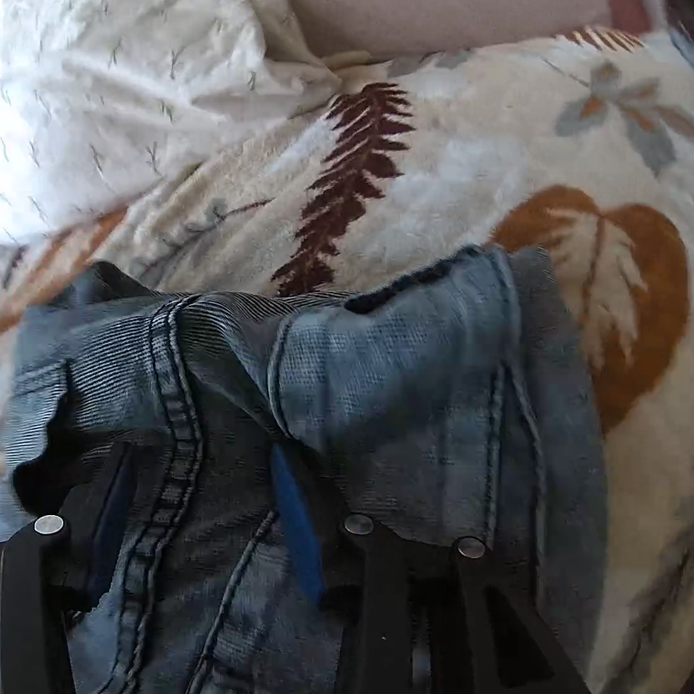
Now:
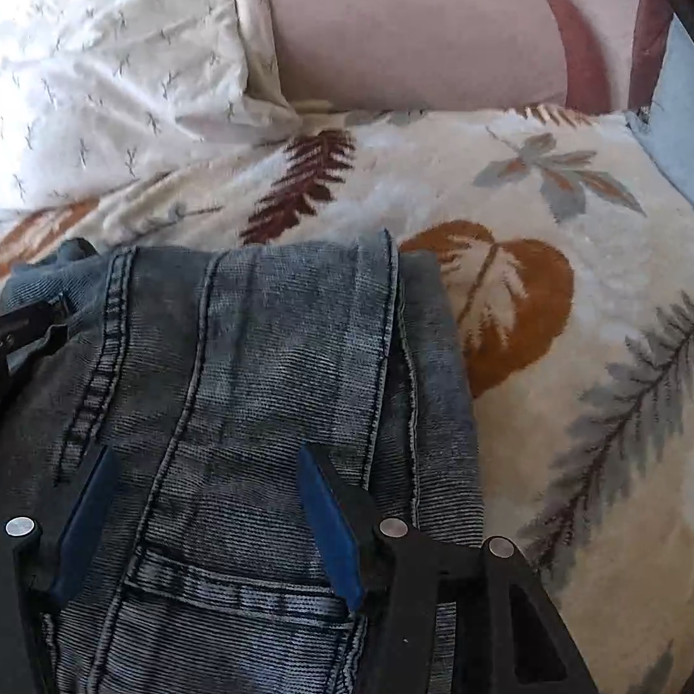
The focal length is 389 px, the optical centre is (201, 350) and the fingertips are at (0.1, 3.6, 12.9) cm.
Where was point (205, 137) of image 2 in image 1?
[231, 116]
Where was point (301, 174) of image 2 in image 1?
[353, 145]
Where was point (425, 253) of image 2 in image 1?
[534, 252]
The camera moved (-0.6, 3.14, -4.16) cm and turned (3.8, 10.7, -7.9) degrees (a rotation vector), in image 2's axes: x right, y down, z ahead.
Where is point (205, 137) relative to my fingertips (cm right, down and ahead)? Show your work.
Match in image 1: (231, 116)
Lens distortion: too large to triangulate
Depth ≈ 28.6 cm
Right of the camera ≈ 0.4 cm
Down from the camera ≈ -17.6 cm
From the fingertips = (right, down, depth) − fingertips = (0.4, -17.6, 28.6) − (0.1, 3.6, 12.9) = (0.3, -21.2, 15.7) cm
Would closing now pinch that exact spot? no
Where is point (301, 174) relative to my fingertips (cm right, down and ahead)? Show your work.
Match in image 1: (353, 145)
Lens distortion: too large to triangulate
Depth ≈ 25.7 cm
Right of the camera ≈ 7.3 cm
Down from the camera ≈ -12.9 cm
From the fingertips = (right, down, depth) − fingertips = (7.3, -12.9, 25.7) − (0.1, 3.6, 12.9) = (7.2, -16.5, 12.8) cm
Would closing now pinch that exact spot? no
